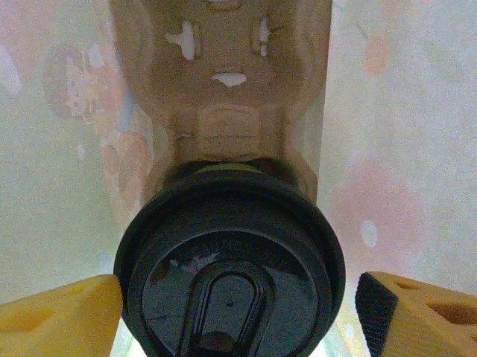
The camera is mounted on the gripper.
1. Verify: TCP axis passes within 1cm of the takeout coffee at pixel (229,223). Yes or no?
No.
